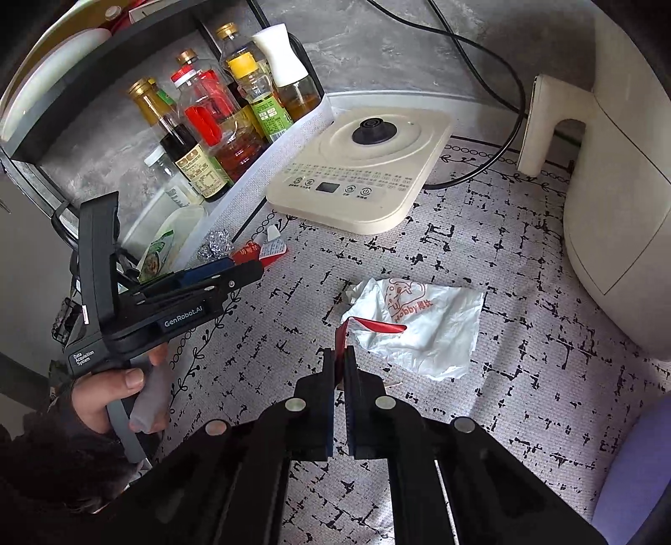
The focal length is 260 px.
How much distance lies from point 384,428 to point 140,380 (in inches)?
6.52

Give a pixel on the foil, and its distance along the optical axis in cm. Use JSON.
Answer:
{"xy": [214, 247], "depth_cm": 25.5}

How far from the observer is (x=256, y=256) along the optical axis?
0.829ft

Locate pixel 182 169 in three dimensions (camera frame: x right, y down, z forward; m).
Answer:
(-0.232, -0.179, 0.310)

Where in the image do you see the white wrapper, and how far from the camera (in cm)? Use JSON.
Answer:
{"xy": [424, 323], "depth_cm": 17.0}

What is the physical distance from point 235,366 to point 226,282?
0.281 feet

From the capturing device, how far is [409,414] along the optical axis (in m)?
0.07

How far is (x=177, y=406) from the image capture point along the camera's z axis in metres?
0.21

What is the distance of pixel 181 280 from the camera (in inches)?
8.17

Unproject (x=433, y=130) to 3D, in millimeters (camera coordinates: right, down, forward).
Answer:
(115, -184, 246)

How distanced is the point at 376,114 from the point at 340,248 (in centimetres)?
22.0

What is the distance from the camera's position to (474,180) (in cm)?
22.9

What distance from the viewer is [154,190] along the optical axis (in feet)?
1.21

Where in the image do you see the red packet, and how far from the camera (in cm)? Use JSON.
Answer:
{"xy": [269, 250], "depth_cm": 25.4}

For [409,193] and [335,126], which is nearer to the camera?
[409,193]

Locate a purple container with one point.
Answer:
[633,474]

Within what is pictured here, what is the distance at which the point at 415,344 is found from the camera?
0.17m

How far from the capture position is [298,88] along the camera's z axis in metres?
0.29

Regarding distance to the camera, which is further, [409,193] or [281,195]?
[281,195]

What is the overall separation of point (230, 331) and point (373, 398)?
19.3 cm

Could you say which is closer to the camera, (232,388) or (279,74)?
(232,388)
